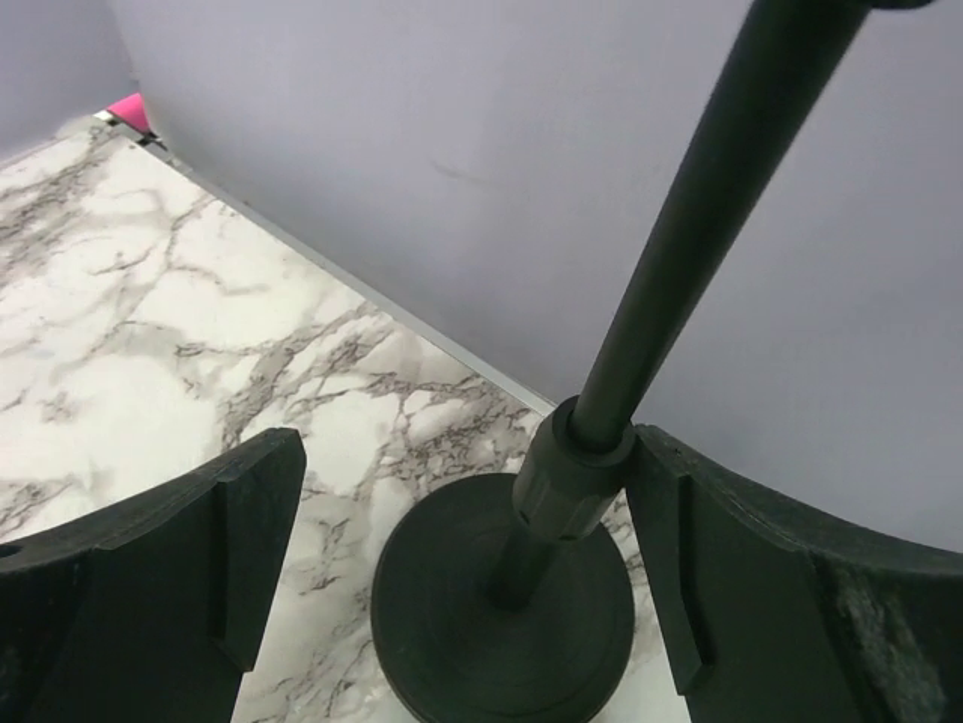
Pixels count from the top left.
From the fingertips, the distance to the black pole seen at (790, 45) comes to 4.3 inches.
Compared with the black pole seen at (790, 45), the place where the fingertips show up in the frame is lower.
